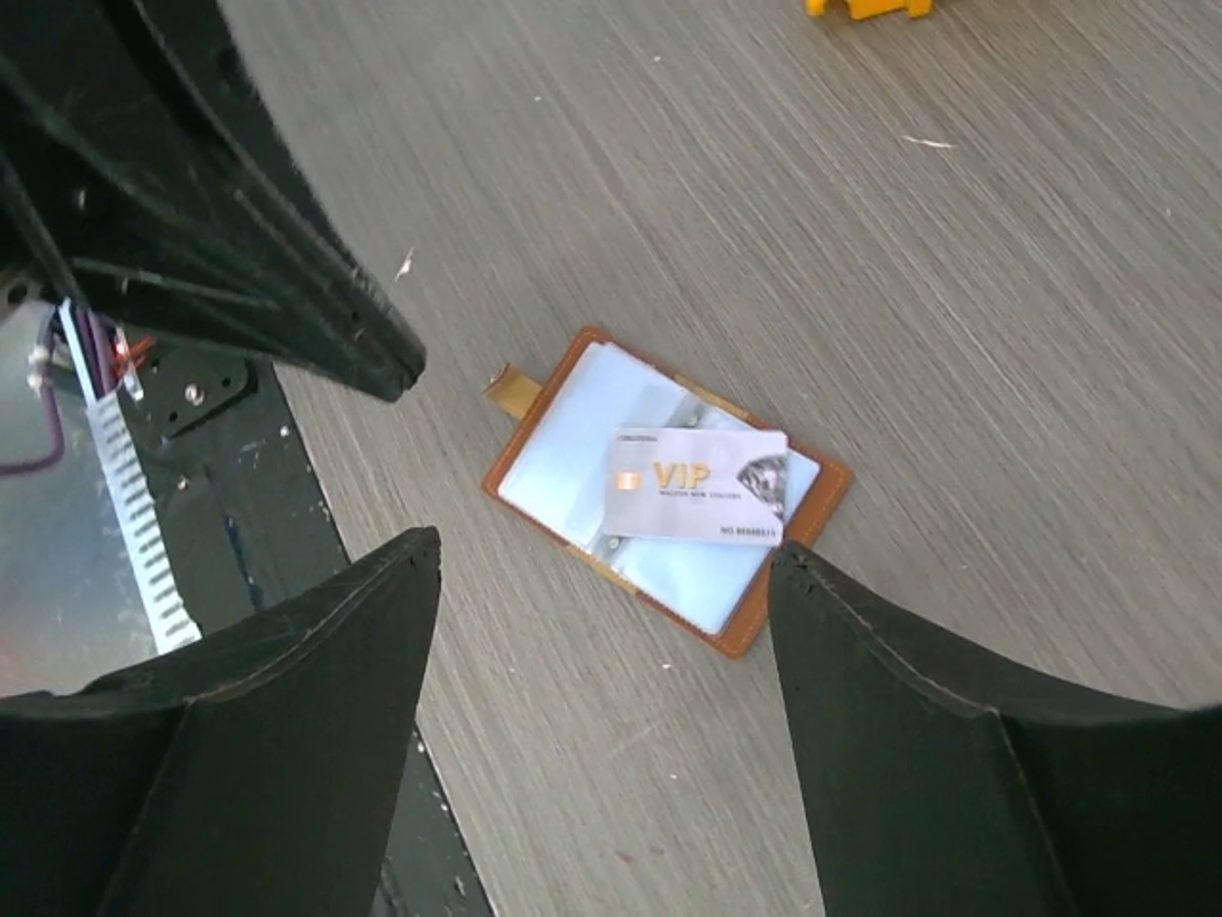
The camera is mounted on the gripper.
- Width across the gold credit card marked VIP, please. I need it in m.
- About 0.052m across.
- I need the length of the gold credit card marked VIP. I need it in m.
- My estimate is 0.083m.
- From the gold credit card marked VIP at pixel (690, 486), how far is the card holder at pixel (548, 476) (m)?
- The distance is about 0.073m.
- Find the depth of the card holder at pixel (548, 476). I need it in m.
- The depth is 0.379m.
